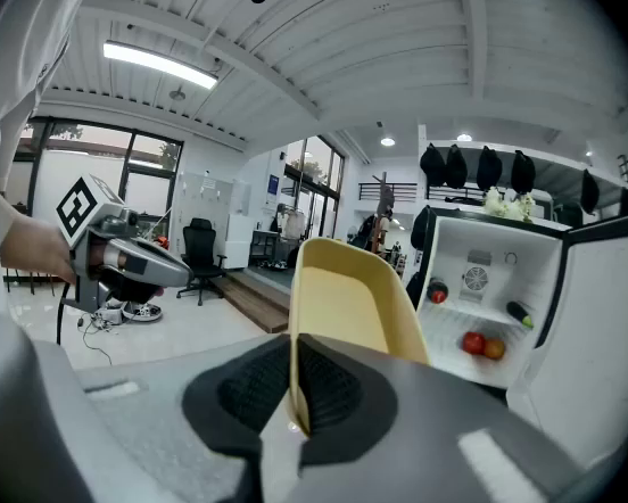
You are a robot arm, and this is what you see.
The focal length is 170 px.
What's the spatial distance between the spot at pixel (237, 237) and the container located at (354, 299)?
Answer:
Around 3.21 metres
What's the spatial distance between the spot at pixel (204, 296) and the spot at pixel (172, 281)?
Answer:
Around 2.58 metres
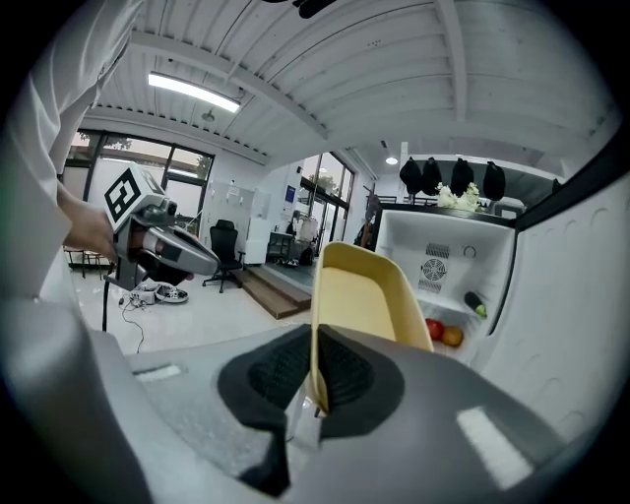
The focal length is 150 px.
What's the spatial distance between the spot at pixel (388, 320) and the red fruit located at (433, 328)?
Answer:
Around 0.46 metres
What's the spatial distance between the spot at pixel (219, 239) and the spot at pixel (384, 240)?
Answer:
Around 2.70 metres
